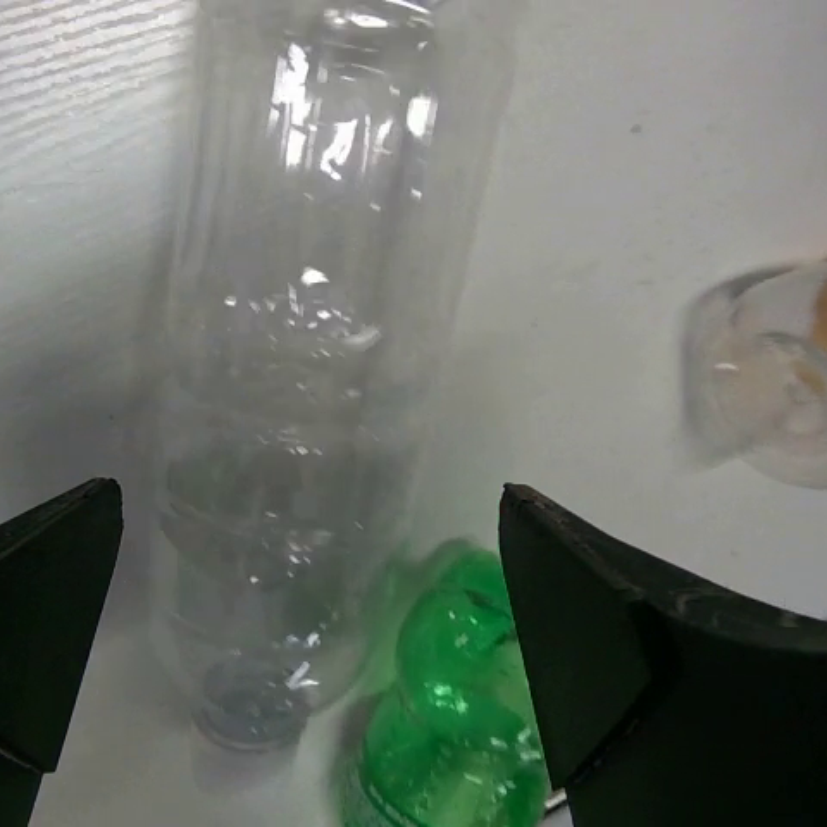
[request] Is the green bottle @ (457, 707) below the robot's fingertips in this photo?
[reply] Yes.
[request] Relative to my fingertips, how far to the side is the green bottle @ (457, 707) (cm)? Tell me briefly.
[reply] Probably 4.0cm right.
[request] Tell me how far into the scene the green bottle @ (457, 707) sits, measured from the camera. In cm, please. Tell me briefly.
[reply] About 18.3cm from the camera.
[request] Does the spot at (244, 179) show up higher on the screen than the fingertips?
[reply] Yes.
